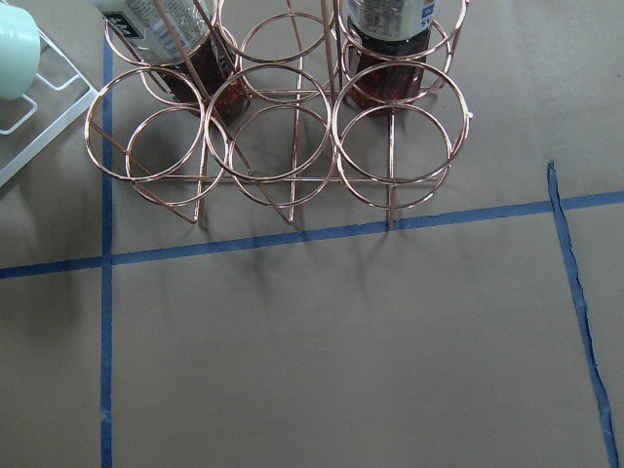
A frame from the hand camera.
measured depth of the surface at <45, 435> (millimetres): 391
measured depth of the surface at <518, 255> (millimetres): 377
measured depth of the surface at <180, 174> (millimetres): 429
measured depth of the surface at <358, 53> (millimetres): 341
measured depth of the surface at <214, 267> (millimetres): 406
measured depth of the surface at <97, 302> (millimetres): 412
